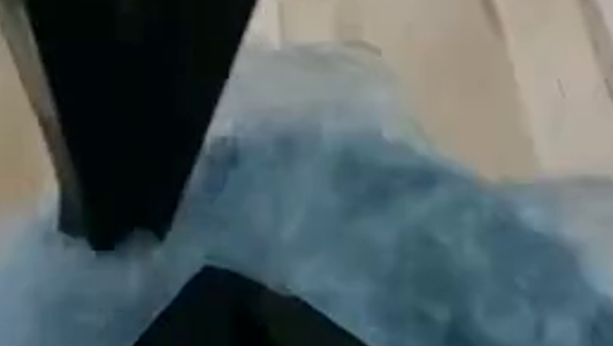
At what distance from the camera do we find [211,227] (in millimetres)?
123

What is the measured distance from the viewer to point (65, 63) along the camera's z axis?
0.097 metres

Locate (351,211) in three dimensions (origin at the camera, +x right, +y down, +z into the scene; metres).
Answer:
(0.007, 0.006, 0.132)

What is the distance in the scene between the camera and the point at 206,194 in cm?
12.3

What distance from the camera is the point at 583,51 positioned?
1.062ft

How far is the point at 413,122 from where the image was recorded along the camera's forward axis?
0.276 meters

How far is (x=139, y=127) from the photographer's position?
10.7 cm

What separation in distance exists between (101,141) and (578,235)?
20.1 cm

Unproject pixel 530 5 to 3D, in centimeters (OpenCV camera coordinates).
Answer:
(8.7, -6.7, 33.2)

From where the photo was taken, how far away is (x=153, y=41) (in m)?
0.100

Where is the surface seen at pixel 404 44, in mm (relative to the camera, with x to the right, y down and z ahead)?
(34, -48, 299)

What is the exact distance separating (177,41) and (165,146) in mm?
17

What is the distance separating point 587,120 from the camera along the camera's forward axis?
30.2 centimetres

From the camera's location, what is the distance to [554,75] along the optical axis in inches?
12.28

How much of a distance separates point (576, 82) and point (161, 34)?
0.799 feet
